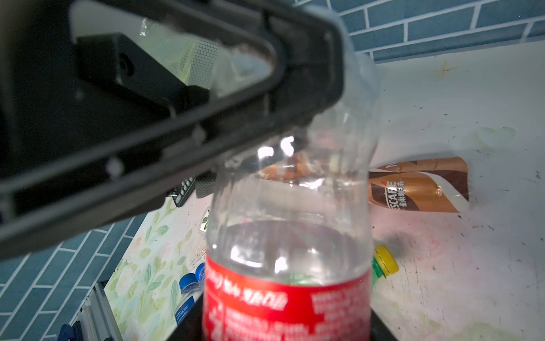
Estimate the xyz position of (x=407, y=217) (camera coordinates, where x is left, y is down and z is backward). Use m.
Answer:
(-0.176, 0.048, -0.259)

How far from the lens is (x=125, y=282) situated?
51.5cm

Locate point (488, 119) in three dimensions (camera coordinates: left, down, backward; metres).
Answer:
(-0.286, -0.076, -0.260)

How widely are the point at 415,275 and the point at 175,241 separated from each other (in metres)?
0.492

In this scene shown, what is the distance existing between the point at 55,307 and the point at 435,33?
1068 mm

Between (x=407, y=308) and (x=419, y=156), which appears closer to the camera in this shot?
(x=407, y=308)

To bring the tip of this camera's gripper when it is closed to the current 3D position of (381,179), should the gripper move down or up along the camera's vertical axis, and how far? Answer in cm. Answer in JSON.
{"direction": "up", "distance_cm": 5.0}

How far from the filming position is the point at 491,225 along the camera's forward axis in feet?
0.711

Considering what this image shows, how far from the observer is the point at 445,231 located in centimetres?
23.5

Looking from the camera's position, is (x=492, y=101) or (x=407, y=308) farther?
(x=492, y=101)

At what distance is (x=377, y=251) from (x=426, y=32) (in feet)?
1.231

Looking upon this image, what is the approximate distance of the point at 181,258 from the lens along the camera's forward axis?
443 millimetres

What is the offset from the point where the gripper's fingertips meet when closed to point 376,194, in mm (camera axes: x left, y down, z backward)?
(-129, -31, -154)

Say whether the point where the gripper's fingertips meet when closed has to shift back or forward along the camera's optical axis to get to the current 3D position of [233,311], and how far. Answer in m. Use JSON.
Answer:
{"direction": "back", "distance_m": 0.039}

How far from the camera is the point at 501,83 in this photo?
0.271 meters

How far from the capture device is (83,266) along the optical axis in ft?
1.820

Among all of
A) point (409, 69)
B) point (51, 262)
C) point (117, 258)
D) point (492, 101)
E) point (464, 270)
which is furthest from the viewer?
point (117, 258)

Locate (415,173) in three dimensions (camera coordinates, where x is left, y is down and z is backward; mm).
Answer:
(-159, -6, -221)

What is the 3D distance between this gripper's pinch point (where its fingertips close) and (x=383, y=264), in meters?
0.173

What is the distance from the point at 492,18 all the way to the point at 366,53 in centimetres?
18.6

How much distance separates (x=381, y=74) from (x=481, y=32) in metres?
0.145

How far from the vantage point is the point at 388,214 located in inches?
10.72

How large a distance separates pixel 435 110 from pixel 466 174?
152 mm

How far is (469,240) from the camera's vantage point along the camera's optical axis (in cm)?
22.1

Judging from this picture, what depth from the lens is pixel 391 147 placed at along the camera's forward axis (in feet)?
1.014

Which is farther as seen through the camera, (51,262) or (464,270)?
(51,262)

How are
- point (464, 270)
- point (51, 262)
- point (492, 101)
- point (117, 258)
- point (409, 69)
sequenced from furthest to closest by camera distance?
point (117, 258) > point (51, 262) > point (409, 69) > point (492, 101) > point (464, 270)
